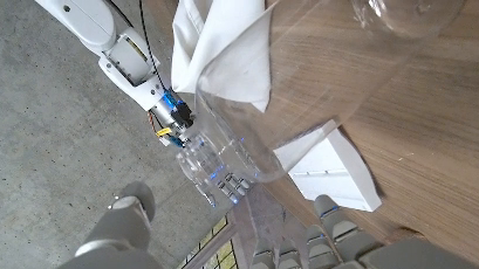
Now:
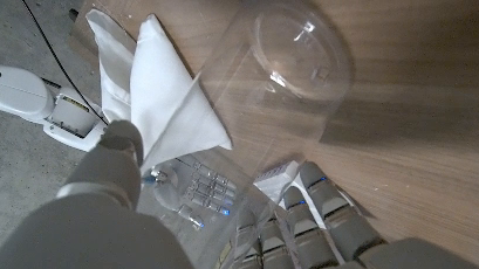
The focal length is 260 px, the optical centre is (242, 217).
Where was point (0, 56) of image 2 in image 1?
out of view
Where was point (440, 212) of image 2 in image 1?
[452, 183]
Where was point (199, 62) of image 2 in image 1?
[281, 3]
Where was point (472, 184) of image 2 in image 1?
out of view
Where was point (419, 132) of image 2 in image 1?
[466, 91]
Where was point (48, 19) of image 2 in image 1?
out of view
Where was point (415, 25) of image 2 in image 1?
out of view
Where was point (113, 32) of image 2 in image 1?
out of view
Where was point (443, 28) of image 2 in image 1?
out of view
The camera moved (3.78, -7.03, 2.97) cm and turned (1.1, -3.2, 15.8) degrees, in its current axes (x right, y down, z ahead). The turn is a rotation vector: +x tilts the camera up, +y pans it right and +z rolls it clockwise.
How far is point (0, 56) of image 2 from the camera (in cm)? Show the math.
Same point in image 1: out of view, so can't triangulate
Estimated depth: about 63.0 cm
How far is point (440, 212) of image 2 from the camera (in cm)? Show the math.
Same point in image 1: (452, 183)
Lens distortion: small
With the camera's turn undone = (452, 183) rotated by (-1.1, 3.2, -15.8) degrees = (458, 126)
Shift in y = 126 - 212 = -86 px
Pixels from centre = 126 - 217 = -91 px
Depth = (focal length * move down - pixels from centre * move ahead) / shift = (260 * (-7.03) - (-91) * 2.97) / (-86) = (-1827.8 - (-270.27)) / (-86) = -1557.53 / (-86) = 18.1 cm
